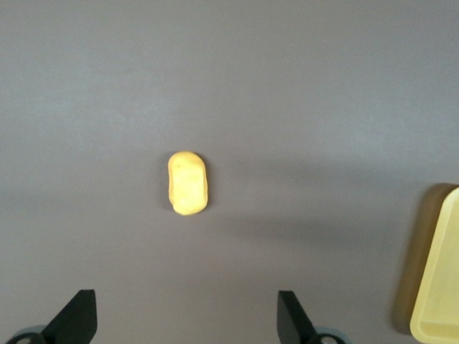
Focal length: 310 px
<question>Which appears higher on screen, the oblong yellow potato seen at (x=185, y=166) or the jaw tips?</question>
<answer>The oblong yellow potato seen at (x=185, y=166)</answer>
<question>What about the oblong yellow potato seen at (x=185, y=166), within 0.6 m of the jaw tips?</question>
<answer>Yes</answer>
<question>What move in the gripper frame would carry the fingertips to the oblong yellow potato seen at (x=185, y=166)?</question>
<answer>Left by 0.018 m, up by 0.077 m and forward by 0.254 m</answer>
